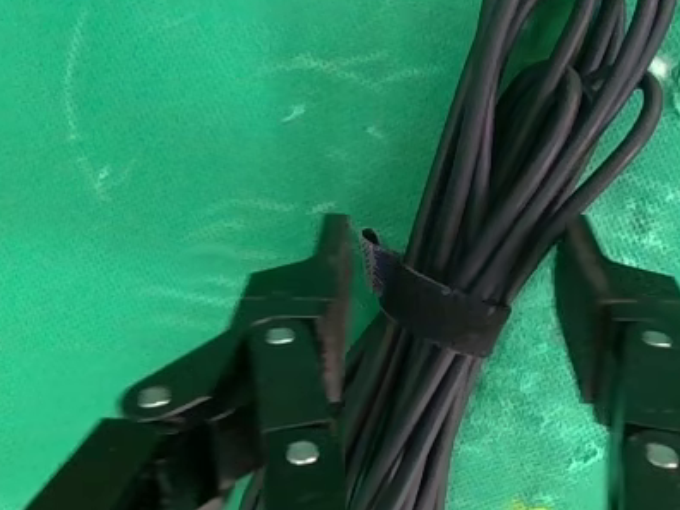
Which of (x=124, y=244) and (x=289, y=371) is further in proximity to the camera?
(x=124, y=244)

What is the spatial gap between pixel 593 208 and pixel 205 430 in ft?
0.329

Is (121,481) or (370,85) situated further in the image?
(370,85)

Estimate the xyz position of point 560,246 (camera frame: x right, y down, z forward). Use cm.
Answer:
(4.5, -0.2, 15.0)

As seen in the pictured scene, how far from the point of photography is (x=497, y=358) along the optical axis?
17.6 centimetres

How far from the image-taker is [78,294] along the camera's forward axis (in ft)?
0.595

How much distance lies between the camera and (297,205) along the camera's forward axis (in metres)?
0.171

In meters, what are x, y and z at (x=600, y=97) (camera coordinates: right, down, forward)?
(0.052, -0.032, 0.143)

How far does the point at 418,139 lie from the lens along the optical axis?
16.4cm

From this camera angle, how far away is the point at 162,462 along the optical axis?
0.099m

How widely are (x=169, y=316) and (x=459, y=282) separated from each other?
71 millimetres

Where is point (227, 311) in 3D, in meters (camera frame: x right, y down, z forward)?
(-0.026, 0.013, 0.179)

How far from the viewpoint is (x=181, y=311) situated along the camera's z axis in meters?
0.180

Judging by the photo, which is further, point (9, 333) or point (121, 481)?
point (9, 333)

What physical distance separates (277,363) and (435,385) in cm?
5.5

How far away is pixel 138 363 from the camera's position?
0.184m

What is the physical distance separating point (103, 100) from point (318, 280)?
0.227 ft

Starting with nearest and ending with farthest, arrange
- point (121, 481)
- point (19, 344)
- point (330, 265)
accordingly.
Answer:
1. point (121, 481)
2. point (330, 265)
3. point (19, 344)

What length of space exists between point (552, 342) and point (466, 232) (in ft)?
0.137

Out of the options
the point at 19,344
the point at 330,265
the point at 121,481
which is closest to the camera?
the point at 121,481

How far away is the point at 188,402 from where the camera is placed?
10.8cm

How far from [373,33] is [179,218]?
6.0cm

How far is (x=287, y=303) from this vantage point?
130mm
